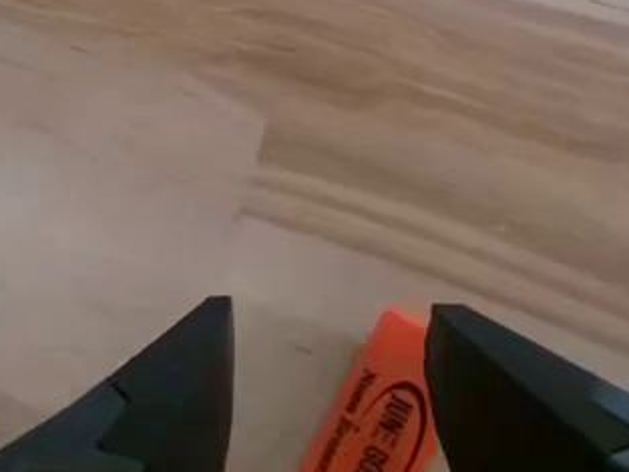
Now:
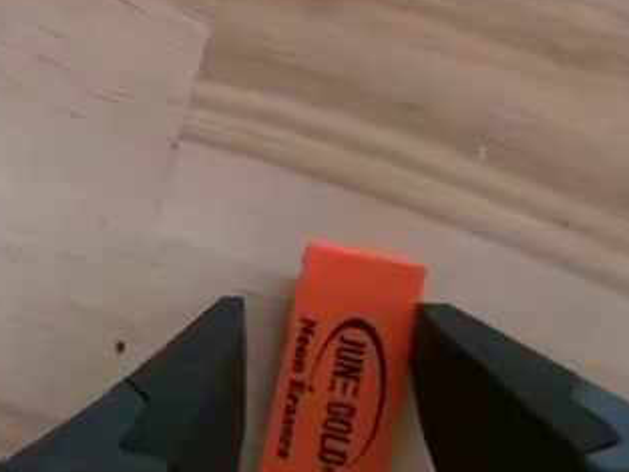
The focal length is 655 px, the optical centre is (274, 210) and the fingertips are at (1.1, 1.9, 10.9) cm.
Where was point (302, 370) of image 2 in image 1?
[353, 411]
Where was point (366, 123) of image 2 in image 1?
[399, 203]
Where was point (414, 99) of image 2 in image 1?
[441, 182]
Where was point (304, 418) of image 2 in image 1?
[344, 452]
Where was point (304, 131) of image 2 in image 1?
[346, 209]
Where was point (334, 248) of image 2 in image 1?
[390, 316]
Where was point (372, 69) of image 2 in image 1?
[404, 156]
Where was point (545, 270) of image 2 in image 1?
[558, 333]
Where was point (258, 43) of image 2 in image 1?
[306, 133]
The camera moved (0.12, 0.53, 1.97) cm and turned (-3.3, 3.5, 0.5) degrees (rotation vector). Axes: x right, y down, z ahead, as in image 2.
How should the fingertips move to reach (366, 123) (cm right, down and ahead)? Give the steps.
Match in image 1: (399, 203)
Lens distortion: small
Without the rotation = (399, 203) rotated by (3.3, -3.5, -0.5) degrees = (358, 165)
Shift in y = 165 - 123 = 42 px
Pixels from centre = 165 - 210 = -45 px
Depth = (focal length × move down - pixels from centre × move ahead) / shift = (655 × 0.53 - (-45) × 1.97) / 42 = (347.15 - (-88.65)) / 42 = 435.8 / 42 = 10.4 cm
Right of the camera = (x - centre x) × depth / focal length = (366 - 274) × 10.4 / 655 = 1.5 cm
Down from the camera = (y - centre y) × depth / focal length = (123 - 210) × 10.4 / 655 = -1.4 cm
Offset = (right, down, depth) - fingertips = (1.5, -1.4, 10.4) - (1.1, 1.9, 10.9) = (0.4, -3.3, -0.5) cm
Is that point where the fingertips would close? no
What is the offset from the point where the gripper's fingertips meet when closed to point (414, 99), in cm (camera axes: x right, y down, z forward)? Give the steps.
Match in image 1: (441, 182)
Lens distortion: small
Without the rotation = (441, 182) rotated by (3.3, -3.5, -0.5) degrees = (399, 143)
Shift in y = 143 - 99 = 44 px
Pixels from centre = 143 - 210 = -67 px
Depth = (focal length × move down - pixels from centre × move ahead) / shift = (655 × 0.53 - (-67) × 1.97) / 44 = (347.15 - (-131.99)) / 44 = 479.14 / 44 = 10.9 cm
Right of the camera = (x - centre x) × depth / focal length = (414 - 274) × 10.9 / 655 = 2.3 cm
Down from the camera = (y - centre y) × depth / focal length = (99 - 210) × 10.9 / 655 = -1.8 cm
Offset = (right, down, depth) - fingertips = (2.3, -1.8, 10.9) - (1.1, 1.9, 10.9) = (1.2, -3.7, 0.0) cm
Is that point where the fingertips would close? no
